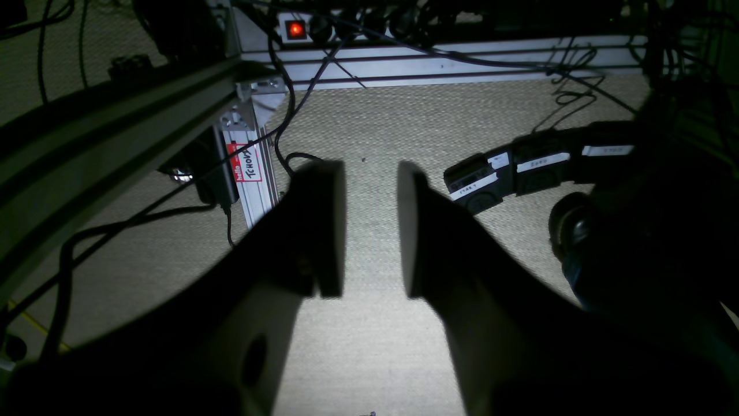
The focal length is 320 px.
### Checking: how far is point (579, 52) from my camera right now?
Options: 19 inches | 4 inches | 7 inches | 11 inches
19 inches

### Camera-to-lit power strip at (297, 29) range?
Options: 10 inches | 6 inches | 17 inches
17 inches

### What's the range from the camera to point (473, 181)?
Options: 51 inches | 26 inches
26 inches

